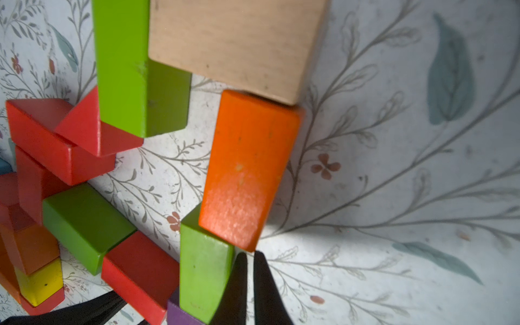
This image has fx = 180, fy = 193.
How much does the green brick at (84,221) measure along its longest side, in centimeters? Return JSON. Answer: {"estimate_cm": 6.0}
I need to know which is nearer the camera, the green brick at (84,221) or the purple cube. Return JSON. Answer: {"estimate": "purple cube"}
